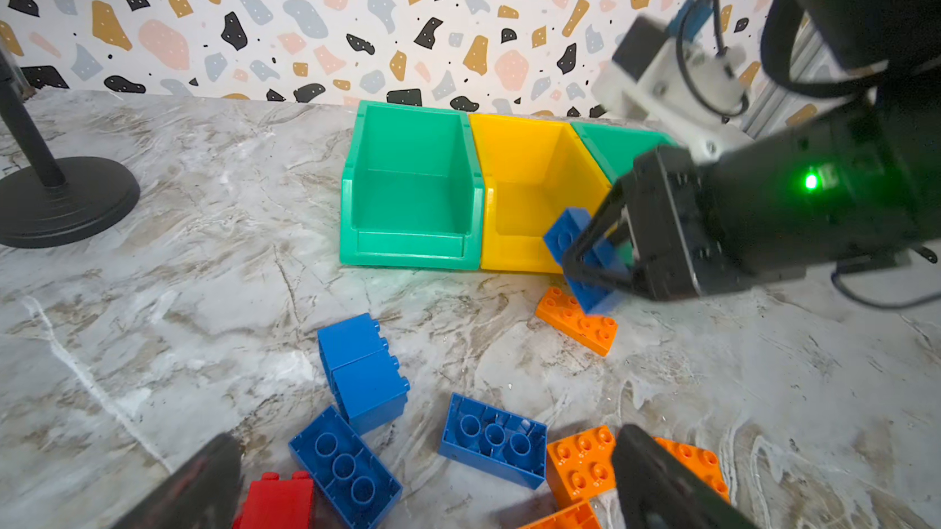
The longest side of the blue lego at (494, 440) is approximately 6.4 cm.
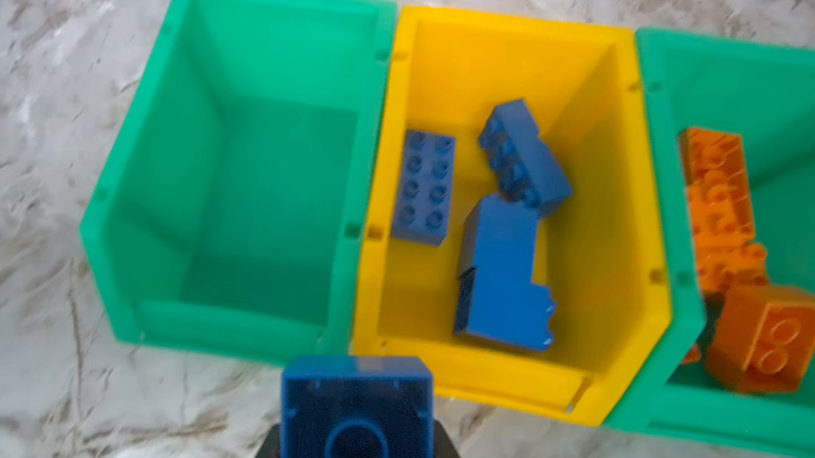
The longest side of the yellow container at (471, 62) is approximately 18.1 cm.
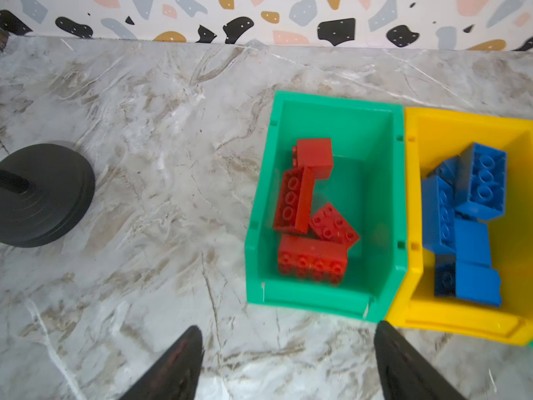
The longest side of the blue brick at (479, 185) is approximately 6.9 cm.
